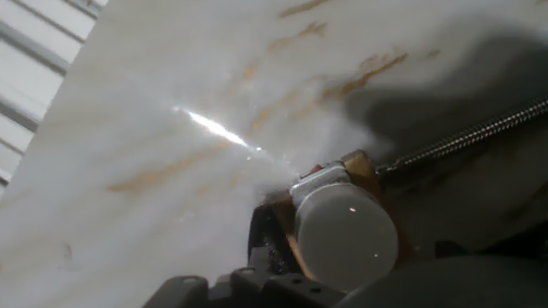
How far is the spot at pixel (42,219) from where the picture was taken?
34.9 cm
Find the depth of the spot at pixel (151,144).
34.4 cm
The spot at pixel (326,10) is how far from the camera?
33.7 cm
